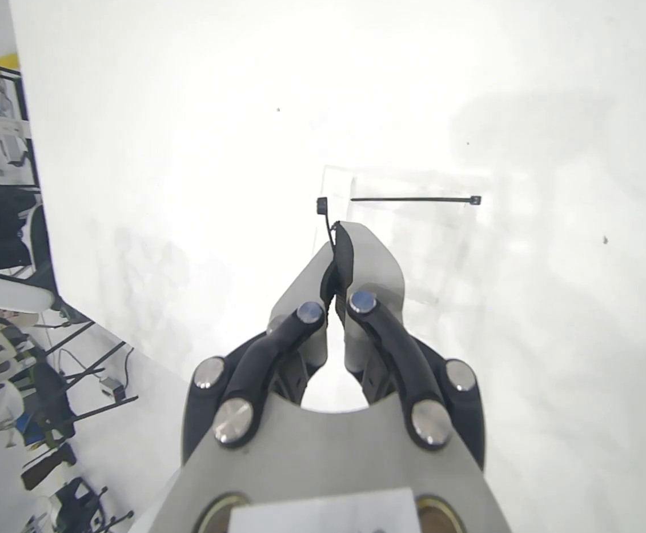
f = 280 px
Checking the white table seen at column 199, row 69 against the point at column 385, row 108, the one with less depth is the point at column 385, row 108.
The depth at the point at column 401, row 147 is 6.8 inches.
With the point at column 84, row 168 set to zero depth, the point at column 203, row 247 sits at -3.7 inches.
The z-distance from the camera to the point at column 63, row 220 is 19.2 inches.
